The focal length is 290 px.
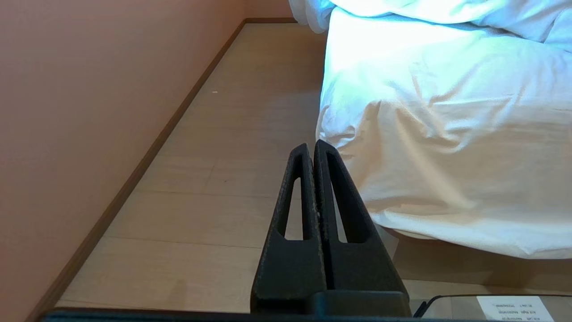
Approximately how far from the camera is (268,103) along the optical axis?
145.0 cm

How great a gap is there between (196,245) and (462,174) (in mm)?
715

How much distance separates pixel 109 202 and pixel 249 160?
1.612 feet

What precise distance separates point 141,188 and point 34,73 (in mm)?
476

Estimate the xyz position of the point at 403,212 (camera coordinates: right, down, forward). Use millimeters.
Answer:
(193, 83, 514)

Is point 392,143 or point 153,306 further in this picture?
point 153,306

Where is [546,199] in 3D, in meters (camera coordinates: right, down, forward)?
(0.401, 0.055, 0.467)

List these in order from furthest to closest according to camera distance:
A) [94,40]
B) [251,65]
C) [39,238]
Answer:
[251,65] > [94,40] > [39,238]

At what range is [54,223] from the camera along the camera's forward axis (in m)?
0.736

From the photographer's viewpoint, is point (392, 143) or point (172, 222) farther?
point (172, 222)

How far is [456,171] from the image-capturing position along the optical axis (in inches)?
18.04

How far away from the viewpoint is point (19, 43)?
0.639 meters

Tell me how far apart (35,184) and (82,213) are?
16.6 centimetres

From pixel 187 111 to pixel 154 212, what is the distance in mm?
624

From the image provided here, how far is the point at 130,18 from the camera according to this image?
0.999 metres

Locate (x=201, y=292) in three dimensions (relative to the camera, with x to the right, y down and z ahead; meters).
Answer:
(-0.236, 0.330, 0.751)

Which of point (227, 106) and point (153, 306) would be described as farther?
point (227, 106)

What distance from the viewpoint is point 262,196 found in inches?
39.29

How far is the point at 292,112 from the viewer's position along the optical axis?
137.9cm

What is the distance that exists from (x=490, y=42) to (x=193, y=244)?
0.837m

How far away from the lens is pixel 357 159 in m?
0.468

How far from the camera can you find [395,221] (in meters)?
0.517

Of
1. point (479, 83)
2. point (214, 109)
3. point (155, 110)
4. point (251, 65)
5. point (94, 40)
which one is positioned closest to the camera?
point (479, 83)
